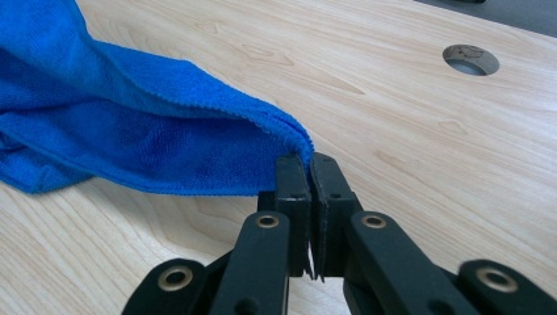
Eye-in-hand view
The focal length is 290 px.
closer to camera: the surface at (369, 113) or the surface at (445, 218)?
the surface at (445, 218)

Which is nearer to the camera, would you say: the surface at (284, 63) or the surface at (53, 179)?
the surface at (53, 179)

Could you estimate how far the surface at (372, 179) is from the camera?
approximately 0.19 m

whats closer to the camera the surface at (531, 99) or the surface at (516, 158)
the surface at (516, 158)

